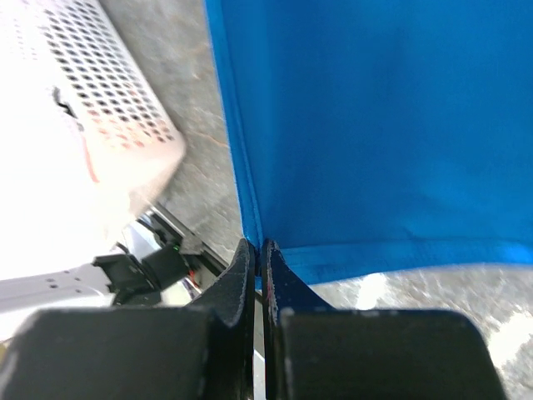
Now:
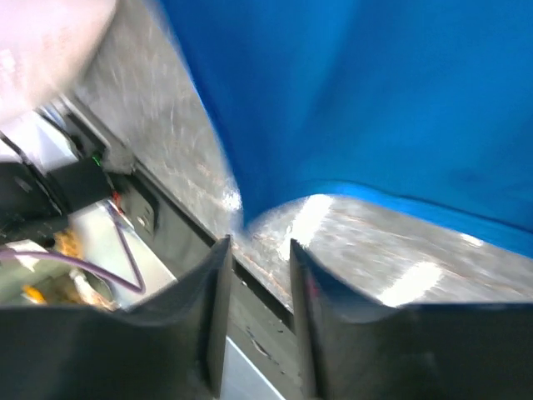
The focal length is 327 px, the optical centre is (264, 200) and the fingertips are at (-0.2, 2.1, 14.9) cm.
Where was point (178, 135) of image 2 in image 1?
[230, 225]
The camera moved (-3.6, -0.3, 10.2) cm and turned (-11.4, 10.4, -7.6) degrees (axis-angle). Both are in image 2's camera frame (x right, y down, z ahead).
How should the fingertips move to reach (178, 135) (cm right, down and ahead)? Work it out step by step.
Match in image 1: (230, 225)
Lens distortion: small, but there's too little parallax to triangulate reliably
Depth ≈ 27.6 cm
Right of the camera = (x - centre x) · depth / focal length = (178 - 264) · 27.6 / 327 = -7.3 cm
Down from the camera = (y - centre y) · depth / focal length = (135 - 200) · 27.6 / 327 = -5.5 cm
From the fingertips = (right, down, depth) - fingertips = (-7.3, -5.5, 27.6) - (-0.2, 2.1, 14.9) = (-7.1, -7.6, 12.7) cm
Between the fingers? no
